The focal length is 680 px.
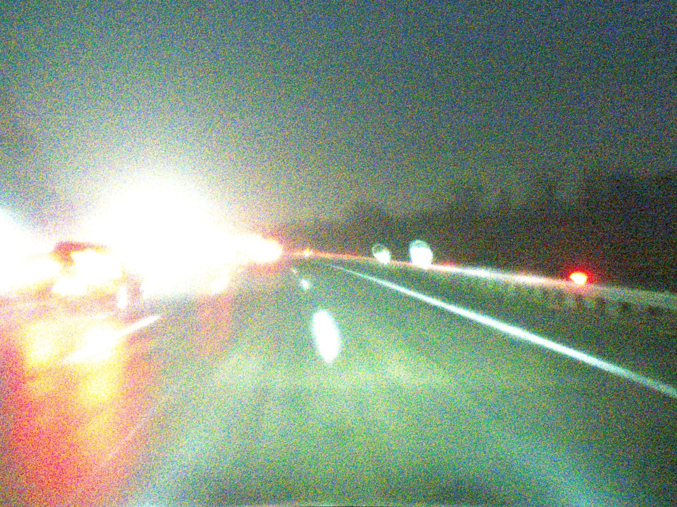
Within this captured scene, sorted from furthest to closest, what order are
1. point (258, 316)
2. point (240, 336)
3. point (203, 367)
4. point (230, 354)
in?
point (258, 316)
point (240, 336)
point (230, 354)
point (203, 367)

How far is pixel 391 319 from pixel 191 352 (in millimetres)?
6009

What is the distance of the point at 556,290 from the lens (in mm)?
20664

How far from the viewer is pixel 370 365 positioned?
30.6 feet

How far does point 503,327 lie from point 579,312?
4.84 metres

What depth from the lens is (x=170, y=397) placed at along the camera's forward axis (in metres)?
7.21

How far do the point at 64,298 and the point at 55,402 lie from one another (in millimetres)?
7585

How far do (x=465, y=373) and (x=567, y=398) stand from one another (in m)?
1.63

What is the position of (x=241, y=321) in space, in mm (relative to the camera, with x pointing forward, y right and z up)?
(14874, -2105, -1410)

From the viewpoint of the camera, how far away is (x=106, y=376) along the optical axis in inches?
328

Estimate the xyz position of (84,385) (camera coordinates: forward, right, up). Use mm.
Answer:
(7888, -2916, -1457)

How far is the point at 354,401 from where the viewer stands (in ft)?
23.3

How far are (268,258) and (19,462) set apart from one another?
70916 mm

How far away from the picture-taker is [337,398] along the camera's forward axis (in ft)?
23.4

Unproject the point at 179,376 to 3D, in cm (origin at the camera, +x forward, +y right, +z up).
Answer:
(833, -193, -143)

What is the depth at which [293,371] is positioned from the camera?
8.72m

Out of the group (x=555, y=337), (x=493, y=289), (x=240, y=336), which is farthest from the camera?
(x=493, y=289)

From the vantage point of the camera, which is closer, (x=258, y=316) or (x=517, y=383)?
(x=517, y=383)

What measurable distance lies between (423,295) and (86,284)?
12405 mm

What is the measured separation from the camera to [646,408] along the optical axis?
6771mm

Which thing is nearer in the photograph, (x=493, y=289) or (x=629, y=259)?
(x=493, y=289)

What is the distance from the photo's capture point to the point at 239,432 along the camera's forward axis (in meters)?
5.89

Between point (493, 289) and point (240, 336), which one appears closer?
point (240, 336)
